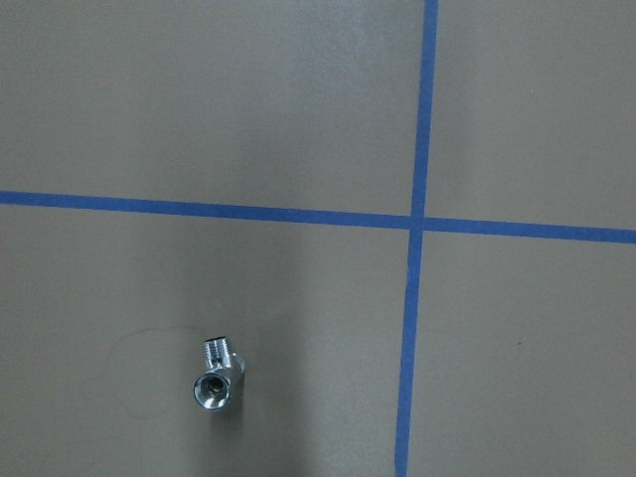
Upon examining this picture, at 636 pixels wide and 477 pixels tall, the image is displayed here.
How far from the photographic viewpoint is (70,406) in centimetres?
35.5

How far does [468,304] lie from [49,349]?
32.4cm

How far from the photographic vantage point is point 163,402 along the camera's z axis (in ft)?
1.156

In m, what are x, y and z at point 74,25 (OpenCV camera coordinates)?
(-0.188, -0.163, 0.352)

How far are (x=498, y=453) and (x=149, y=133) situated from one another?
35.8 cm

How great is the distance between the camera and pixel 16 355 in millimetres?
356

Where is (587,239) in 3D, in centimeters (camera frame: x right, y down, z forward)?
(20.0, 0.2, 33.9)

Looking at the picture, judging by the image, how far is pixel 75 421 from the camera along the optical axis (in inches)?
13.96

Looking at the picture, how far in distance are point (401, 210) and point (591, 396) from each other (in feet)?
0.650

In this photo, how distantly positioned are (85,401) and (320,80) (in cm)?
30.5

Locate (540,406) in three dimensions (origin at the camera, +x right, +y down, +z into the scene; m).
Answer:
(0.166, 0.127, 0.342)

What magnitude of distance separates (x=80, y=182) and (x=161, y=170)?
0.209ft

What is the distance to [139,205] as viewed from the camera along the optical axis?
1.152 ft

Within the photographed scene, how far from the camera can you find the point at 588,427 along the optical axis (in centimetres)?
34.1

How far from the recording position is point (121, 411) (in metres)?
0.353

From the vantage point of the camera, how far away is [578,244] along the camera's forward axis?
0.340m

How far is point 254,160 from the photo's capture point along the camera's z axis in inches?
13.70

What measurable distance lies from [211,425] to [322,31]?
31.2 centimetres
